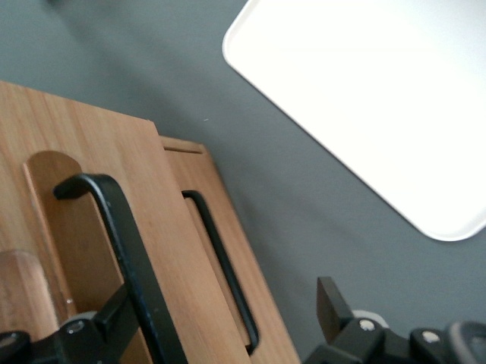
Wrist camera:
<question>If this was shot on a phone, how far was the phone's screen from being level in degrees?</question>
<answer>23</answer>
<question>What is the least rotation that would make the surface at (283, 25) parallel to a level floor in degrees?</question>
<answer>0</answer>
